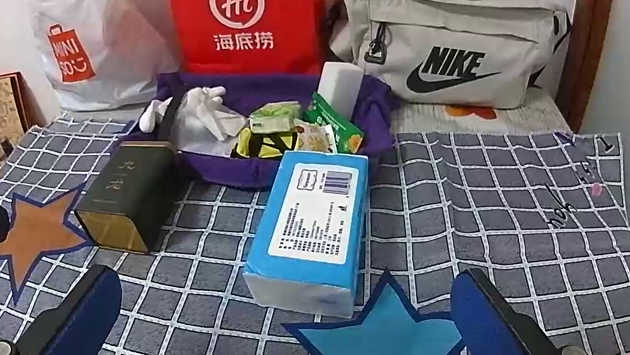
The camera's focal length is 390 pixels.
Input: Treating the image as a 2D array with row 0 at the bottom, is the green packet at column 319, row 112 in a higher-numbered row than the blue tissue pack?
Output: yes
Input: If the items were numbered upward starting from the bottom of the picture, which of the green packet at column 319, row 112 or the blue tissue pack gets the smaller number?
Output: the blue tissue pack
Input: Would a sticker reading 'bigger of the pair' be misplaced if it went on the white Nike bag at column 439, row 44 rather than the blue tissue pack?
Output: no
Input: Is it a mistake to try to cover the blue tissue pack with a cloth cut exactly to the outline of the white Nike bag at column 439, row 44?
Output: no
